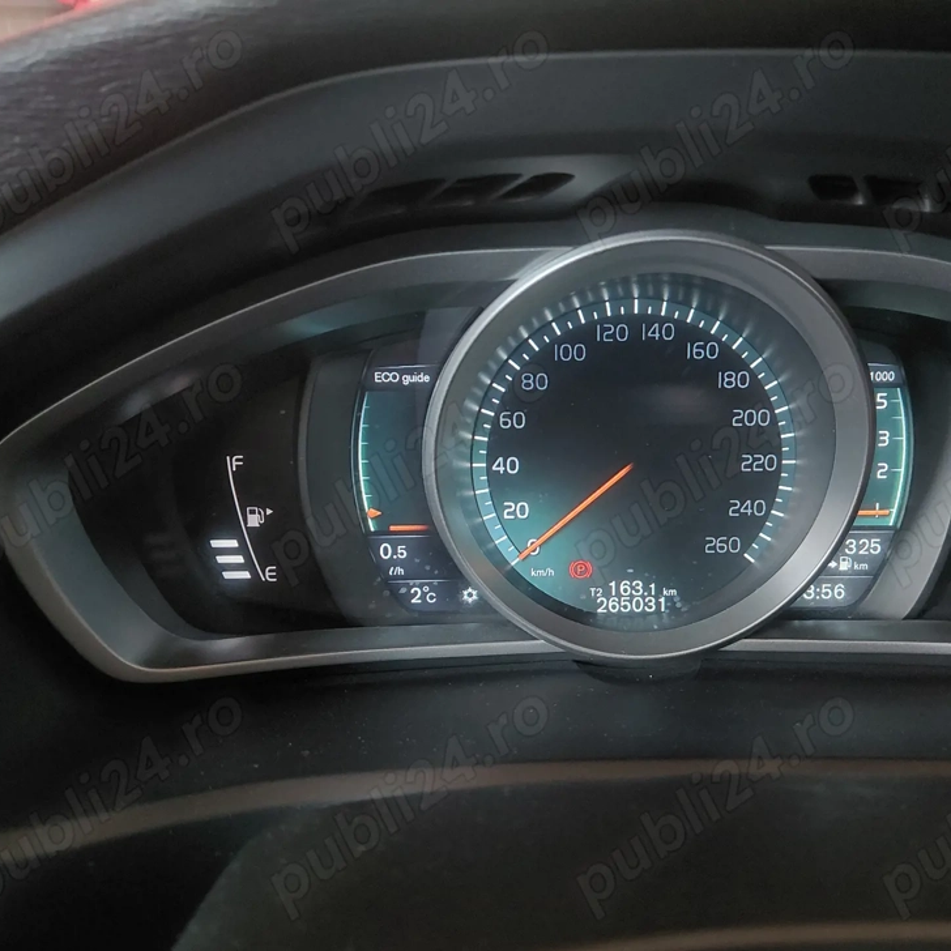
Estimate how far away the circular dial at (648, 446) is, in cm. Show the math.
Opposite edges: (421, 446), (875, 446)
Actual size ≈ 13.5 cm
Apparent size = 875 - 421 = 454 px
Focal length ≈ 940 px
Depth = focal length * actual size / apparent size = 940 * 13.5 / 454 = 28.0 cm
